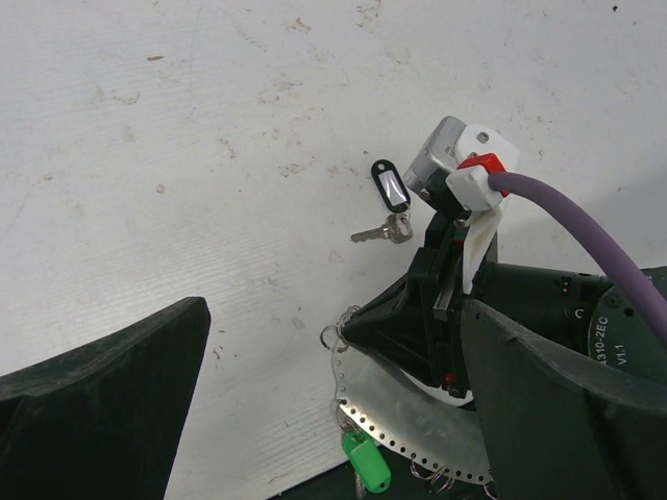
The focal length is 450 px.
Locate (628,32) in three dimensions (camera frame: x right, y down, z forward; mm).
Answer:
(316, -233, 470)

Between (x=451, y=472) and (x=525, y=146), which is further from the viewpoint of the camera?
(x=525, y=146)

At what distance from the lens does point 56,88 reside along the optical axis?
0.34 meters

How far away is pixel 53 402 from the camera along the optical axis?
74mm

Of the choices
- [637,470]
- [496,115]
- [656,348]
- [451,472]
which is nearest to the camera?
[637,470]

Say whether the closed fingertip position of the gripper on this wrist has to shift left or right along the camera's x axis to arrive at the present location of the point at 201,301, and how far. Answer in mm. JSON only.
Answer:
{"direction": "left", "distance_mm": 43}

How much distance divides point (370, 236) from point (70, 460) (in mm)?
303

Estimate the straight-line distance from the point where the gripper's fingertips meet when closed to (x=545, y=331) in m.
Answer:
0.13

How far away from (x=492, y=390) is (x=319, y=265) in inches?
9.72

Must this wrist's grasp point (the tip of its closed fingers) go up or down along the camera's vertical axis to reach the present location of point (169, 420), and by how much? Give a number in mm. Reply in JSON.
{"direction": "down", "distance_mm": 26}

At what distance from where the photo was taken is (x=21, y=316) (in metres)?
0.31

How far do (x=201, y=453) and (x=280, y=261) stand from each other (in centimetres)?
14.6

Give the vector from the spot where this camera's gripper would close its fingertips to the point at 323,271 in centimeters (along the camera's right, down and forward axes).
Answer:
(-0.8, -0.2, 20.6)

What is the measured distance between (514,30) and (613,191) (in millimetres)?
185

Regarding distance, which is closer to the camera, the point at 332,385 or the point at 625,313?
the point at 625,313

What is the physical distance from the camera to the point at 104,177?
339 mm

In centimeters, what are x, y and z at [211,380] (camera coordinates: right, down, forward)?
(-8.7, 9.3, 32.3)

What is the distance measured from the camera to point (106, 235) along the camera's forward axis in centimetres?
33.1

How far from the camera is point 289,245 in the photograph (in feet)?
1.16

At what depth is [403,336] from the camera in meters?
0.29

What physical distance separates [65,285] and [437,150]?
271 mm

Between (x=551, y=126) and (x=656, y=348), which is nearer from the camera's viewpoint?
(x=656, y=348)

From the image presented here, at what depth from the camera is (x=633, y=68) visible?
46.1 cm

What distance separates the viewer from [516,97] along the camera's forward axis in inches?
16.72

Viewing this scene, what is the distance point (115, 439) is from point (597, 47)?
545 millimetres

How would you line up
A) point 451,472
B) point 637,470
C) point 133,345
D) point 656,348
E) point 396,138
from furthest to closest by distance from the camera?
point 396,138 → point 451,472 → point 656,348 → point 133,345 → point 637,470

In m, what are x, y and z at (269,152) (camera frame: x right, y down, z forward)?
(-0.051, -0.078, 0.367)
